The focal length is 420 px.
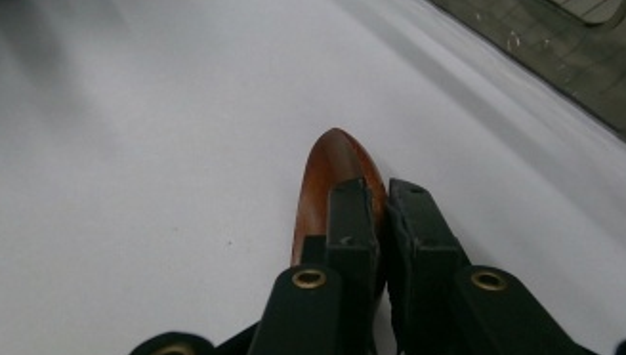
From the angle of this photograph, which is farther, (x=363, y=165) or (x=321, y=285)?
(x=363, y=165)

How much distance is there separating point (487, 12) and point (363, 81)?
2.16 inches

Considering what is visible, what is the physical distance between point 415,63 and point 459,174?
55 mm

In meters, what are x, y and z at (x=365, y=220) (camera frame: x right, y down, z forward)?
(0.010, 0.008, 0.081)

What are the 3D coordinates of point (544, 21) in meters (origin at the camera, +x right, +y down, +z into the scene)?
(0.080, -0.054, 0.139)

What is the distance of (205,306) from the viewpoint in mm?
137

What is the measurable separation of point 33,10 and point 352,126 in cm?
20.5

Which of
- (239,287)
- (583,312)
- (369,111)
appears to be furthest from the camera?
(369,111)

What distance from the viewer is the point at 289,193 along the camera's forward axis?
0.152m

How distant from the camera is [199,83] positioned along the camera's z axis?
0.619 ft

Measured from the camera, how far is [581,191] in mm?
131

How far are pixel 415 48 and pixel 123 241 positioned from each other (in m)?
0.139

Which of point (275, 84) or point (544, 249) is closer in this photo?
point (544, 249)

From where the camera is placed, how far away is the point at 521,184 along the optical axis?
13.6 centimetres

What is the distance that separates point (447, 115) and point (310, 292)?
0.112 metres

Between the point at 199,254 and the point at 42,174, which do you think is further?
the point at 42,174

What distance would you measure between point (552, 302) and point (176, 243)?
12.4 centimetres

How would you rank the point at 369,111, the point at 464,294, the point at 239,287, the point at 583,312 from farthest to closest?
the point at 369,111 > the point at 239,287 > the point at 583,312 > the point at 464,294

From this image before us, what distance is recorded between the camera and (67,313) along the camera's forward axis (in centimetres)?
14.5

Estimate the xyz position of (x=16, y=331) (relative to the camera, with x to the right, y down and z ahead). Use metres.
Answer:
(-0.102, 0.053, 0.146)

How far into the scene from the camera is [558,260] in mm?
122

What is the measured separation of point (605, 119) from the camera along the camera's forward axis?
0.139 m

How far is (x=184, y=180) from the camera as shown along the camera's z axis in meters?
0.164
